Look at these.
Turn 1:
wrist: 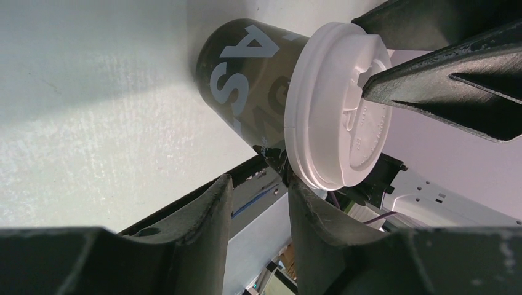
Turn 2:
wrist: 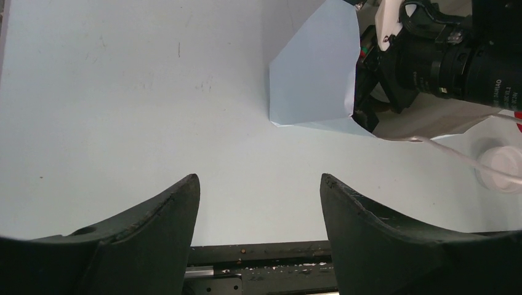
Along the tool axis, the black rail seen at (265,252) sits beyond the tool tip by 6.0 centimeters.
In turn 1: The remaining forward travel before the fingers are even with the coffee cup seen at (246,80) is 3.3 centimeters.
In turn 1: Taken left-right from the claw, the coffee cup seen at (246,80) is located 0.7 centimeters to the left.
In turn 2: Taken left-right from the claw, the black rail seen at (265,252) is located 0.7 centimeters to the right.
